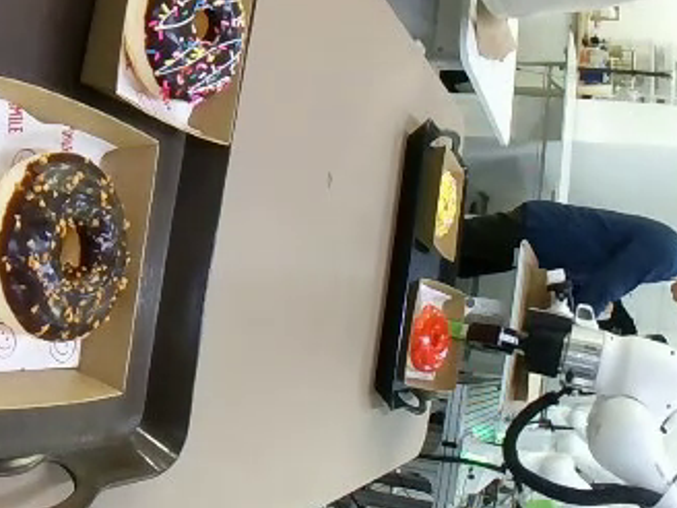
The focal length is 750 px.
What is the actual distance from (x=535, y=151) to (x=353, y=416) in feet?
12.334

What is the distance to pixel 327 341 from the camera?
2.639ft

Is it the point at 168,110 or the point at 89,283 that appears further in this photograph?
the point at 168,110

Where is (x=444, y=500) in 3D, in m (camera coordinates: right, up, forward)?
(0.396, -0.909, 2.644)

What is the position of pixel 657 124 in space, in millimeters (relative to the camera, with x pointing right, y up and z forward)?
(1917, 786, 4188)

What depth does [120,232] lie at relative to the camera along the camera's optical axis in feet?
1.284

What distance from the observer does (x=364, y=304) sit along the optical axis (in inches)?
35.95

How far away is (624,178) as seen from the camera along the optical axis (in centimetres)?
448.7

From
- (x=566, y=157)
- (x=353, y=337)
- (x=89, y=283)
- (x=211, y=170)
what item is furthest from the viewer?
(x=566, y=157)

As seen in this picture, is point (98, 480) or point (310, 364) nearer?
point (98, 480)

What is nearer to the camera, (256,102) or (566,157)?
(256,102)

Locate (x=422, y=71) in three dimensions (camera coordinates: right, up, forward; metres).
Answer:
(0.122, 0.266, 1.063)

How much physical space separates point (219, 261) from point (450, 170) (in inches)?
22.68

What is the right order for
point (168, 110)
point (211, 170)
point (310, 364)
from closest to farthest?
point (168, 110) → point (211, 170) → point (310, 364)

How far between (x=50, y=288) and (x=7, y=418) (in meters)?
0.089

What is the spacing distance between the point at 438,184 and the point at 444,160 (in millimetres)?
40

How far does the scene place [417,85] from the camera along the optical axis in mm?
1056

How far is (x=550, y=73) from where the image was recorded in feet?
14.572

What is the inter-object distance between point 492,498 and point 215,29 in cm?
272.1

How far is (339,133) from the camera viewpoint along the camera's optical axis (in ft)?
2.569

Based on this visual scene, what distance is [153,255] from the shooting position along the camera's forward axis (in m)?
0.480

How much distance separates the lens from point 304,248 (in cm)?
72.6

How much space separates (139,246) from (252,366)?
0.858ft
